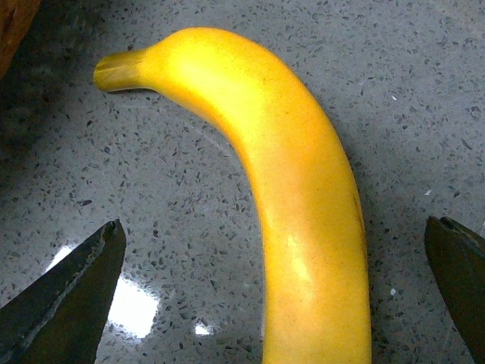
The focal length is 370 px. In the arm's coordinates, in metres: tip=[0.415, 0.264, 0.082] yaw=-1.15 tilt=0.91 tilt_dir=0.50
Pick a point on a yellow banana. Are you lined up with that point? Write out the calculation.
Yellow banana: at (293, 188)
Where the gripper would land if it went straight down: (262, 238)
Gap right in the picture: about 0.010 m
Gap up in the picture: about 0.016 m
Picture right, in the arm's axes = (cos(yaw), sin(yaw)) = (cos(-1.15), sin(-1.15)) = (0.408, -0.913)
Picture up, in the arm's axes = (-sin(yaw), cos(yaw)) = (0.913, 0.408)
Move = gap right * picture right + gap up * picture up = 0.010 * (0.408, -0.913) + 0.016 * (0.913, 0.408) = (0.019, -0.003) m
Goal = tip + move = (0.415, 0.264) + (0.019, -0.003) = (0.434, 0.261) m
Length of the move = sqrt(0.019^2 + (-0.003)^2) = 0.019 m
Lined up (within 0.02 m)? 0.019 < 0.02, so yes
